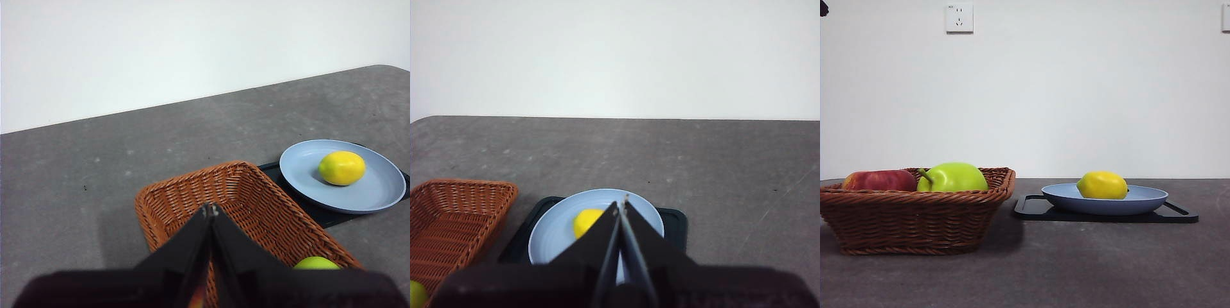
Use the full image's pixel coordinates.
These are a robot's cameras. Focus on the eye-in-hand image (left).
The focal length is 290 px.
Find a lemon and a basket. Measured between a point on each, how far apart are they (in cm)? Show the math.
Lemon: at (343, 167), depth ≈ 47.9 cm
Basket: at (243, 193), depth ≈ 46.7 cm
Difference in the image plane ≈ 16.9 cm
Depth difference = 47.9 - 46.7 = 1.2 cm
Distance = sqrt(difference in the image plane^2 + depth difference^2) = sqrt(16.9^2 + 1.2^2) = 16.9 cm
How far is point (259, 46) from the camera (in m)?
0.833
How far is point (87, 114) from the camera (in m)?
0.732
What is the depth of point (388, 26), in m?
0.976
